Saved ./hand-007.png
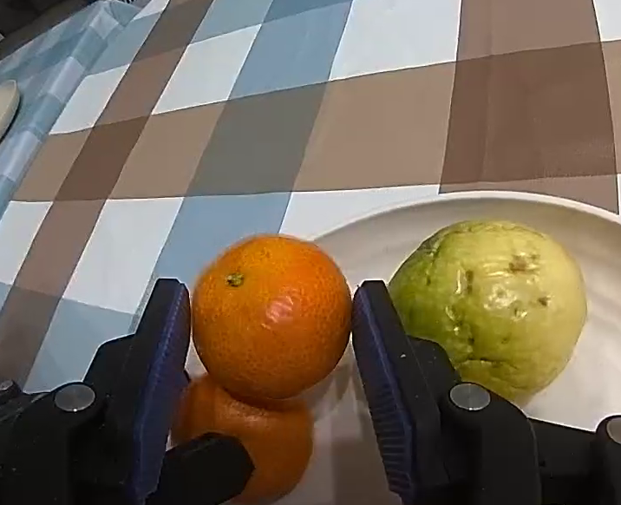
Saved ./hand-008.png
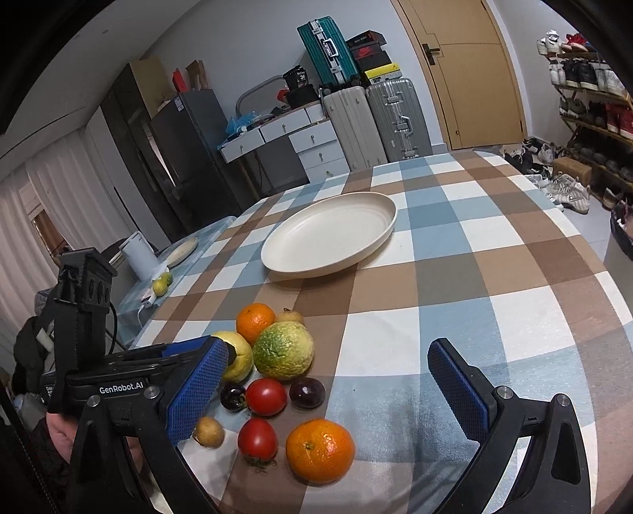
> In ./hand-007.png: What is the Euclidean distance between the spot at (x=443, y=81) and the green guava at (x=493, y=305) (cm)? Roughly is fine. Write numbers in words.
Thirteen centimetres.
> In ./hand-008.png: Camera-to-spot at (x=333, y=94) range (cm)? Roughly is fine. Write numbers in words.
One hundred forty-one centimetres.
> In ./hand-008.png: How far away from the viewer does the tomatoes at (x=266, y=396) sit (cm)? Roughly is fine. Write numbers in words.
Sixteen centimetres.
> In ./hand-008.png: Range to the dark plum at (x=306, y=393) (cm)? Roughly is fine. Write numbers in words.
Sixteen centimetres.
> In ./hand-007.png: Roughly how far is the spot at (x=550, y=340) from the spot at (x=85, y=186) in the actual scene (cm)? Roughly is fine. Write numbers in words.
Twenty-nine centimetres.
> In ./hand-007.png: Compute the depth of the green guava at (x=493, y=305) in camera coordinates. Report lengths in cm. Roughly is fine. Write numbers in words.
Twelve centimetres.
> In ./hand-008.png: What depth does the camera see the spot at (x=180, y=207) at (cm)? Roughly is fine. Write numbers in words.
Two hundred thirty-eight centimetres.
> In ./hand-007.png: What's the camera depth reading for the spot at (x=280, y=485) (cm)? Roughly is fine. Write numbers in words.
Fifteen centimetres.
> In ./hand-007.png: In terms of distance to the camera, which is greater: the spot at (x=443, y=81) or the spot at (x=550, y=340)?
The spot at (x=443, y=81).
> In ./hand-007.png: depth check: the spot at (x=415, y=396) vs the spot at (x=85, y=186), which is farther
The spot at (x=85, y=186).
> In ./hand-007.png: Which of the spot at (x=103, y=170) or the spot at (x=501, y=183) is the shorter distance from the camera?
The spot at (x=501, y=183).
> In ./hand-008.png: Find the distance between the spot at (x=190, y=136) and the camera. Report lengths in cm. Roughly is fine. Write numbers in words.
One hundred seventy-one centimetres.
